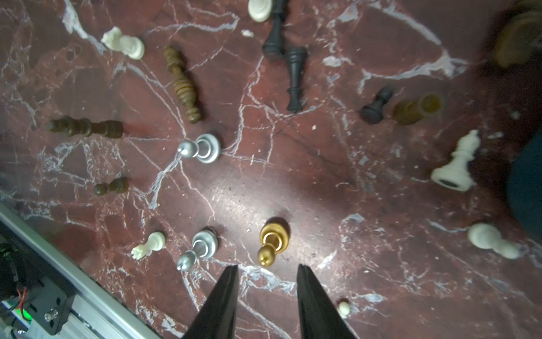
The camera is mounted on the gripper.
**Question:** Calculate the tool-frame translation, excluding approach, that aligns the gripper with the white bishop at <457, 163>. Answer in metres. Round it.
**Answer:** Move 0.12 m to the right and 0.03 m up.

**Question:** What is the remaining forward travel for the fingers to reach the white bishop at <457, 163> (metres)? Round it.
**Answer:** It's 0.05 m.

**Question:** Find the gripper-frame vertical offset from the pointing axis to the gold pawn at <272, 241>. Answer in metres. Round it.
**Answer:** The up/down move of the end effector in its own frame that lines it up with the gold pawn at <272, 241> is 0.03 m down.

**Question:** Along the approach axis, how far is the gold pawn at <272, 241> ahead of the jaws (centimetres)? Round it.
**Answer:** The gold pawn at <272, 241> is 5 cm ahead.

